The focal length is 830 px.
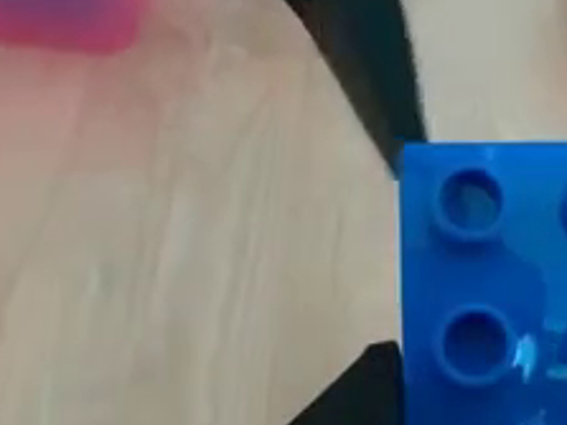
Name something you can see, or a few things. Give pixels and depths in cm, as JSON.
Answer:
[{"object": "blue block", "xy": [535, 372], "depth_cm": 8.8}]

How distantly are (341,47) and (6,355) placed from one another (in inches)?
8.39

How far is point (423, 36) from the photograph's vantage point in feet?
1.389

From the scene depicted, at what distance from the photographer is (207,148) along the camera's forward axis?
1.186ft

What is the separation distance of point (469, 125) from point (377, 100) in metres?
0.280

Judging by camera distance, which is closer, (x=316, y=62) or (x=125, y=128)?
(x=125, y=128)

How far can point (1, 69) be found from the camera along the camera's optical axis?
0.389 meters

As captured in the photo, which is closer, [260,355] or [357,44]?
[357,44]

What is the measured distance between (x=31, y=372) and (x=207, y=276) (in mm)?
67

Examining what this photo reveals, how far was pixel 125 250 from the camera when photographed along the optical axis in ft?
1.060

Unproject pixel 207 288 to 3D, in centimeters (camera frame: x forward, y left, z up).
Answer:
(31.2, 2.6, -2.8)

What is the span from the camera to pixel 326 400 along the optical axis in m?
0.086

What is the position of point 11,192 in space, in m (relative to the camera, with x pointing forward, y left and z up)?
(0.341, 0.101, 0.007)

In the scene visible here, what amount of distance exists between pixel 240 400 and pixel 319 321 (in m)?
0.042

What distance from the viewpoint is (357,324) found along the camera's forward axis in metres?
0.302

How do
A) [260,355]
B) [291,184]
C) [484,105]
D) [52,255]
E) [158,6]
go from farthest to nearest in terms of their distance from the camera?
[158,6] > [484,105] > [291,184] > [52,255] > [260,355]

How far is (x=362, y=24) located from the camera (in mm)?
113

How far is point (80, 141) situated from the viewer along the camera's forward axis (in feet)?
1.188
